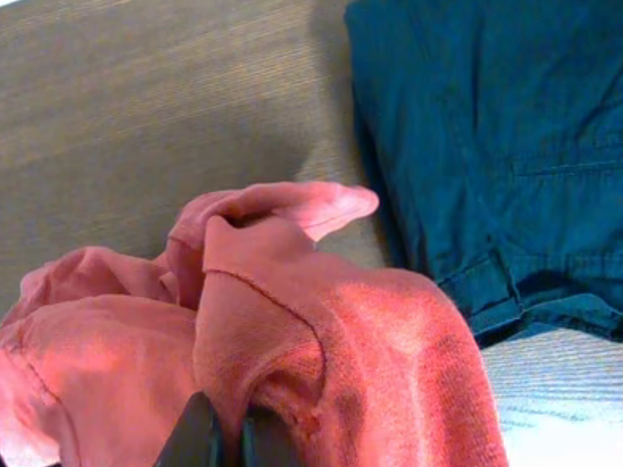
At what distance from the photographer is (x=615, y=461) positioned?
1.237 feet

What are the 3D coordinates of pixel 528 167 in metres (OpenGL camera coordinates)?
(0.135, 0.042, -0.352)

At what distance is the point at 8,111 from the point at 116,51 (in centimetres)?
11.2

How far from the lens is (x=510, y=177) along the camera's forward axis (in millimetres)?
354

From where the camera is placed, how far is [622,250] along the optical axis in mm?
351

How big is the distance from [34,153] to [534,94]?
15.10 inches

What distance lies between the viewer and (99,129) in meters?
0.413

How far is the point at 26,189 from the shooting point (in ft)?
1.354

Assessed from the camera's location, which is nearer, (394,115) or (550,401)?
(394,115)

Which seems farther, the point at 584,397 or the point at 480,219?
the point at 584,397

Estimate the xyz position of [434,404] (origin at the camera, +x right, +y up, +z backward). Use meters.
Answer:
(0.021, -0.030, -0.094)

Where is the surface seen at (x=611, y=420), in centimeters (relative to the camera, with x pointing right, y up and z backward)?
(19.7, -12.5, -37.9)

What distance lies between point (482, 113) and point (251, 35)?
0.187 metres

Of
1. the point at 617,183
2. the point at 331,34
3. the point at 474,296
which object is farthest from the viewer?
the point at 331,34

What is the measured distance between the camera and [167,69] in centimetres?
41.5

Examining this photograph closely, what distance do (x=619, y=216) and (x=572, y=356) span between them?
101 mm

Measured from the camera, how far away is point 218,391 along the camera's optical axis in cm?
8.3

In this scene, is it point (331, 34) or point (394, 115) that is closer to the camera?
point (394, 115)

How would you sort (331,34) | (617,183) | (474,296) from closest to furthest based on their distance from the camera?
(474,296) < (617,183) < (331,34)

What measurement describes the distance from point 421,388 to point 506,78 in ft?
0.993

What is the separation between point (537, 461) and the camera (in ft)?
1.243

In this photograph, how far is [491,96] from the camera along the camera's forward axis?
350mm

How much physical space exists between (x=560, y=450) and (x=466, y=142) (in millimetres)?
219
